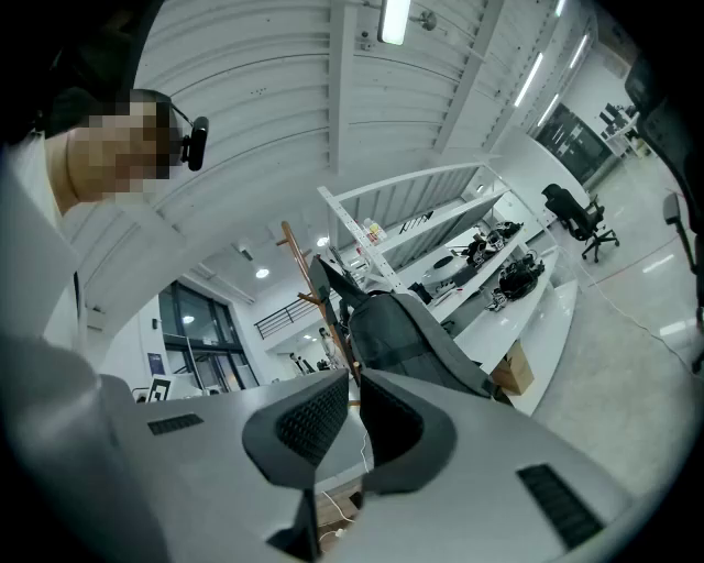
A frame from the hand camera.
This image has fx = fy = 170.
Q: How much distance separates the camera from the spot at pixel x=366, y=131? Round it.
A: Roughly 164 centimeters
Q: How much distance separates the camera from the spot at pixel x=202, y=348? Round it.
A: Roughly 290 centimeters
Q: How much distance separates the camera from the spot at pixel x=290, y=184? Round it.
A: Roughly 176 centimeters
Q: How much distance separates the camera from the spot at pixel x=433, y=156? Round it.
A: Roughly 244 centimeters
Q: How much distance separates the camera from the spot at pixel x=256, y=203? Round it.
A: Roughly 170 centimeters
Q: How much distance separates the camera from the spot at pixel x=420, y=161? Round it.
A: Roughly 252 centimeters
